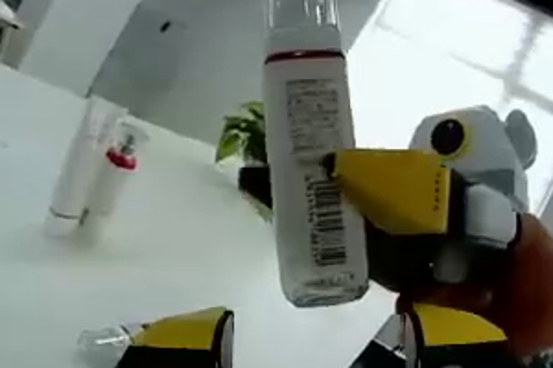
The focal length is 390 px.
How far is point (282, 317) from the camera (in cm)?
55.8
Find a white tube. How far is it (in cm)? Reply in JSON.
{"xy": [82, 161], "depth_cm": 39.0}
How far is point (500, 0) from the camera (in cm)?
252.8
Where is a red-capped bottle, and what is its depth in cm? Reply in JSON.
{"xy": [115, 177], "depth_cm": 43.8}
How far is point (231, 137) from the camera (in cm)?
128.0
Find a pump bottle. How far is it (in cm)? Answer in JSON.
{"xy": [306, 155], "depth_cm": 11.4}
